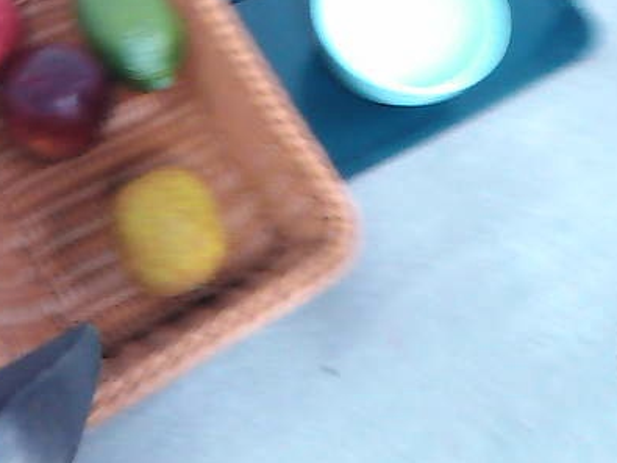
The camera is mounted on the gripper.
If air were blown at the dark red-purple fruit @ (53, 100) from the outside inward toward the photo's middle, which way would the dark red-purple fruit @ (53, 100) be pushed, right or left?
Right.
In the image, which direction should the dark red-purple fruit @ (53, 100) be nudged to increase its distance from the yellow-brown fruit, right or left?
Left.
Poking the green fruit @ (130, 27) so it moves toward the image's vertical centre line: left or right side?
Left.
